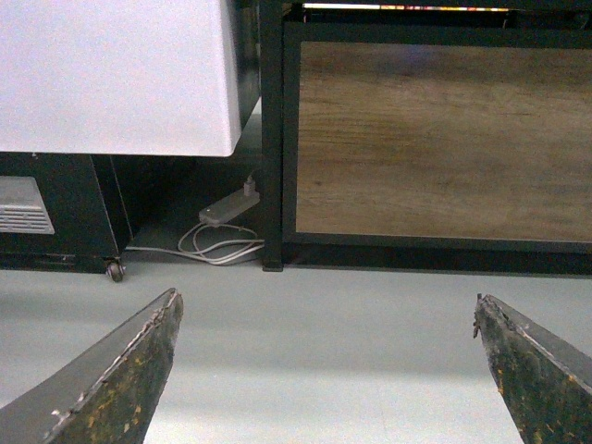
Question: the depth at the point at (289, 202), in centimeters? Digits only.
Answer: 84.8

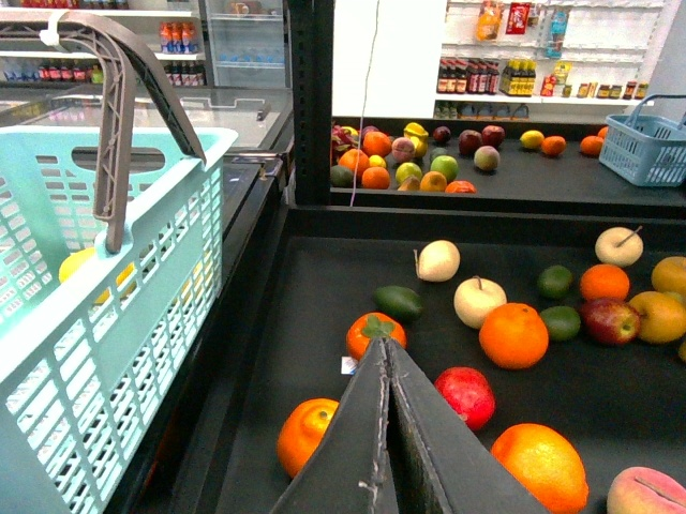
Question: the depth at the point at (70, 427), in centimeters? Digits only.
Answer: 23.9

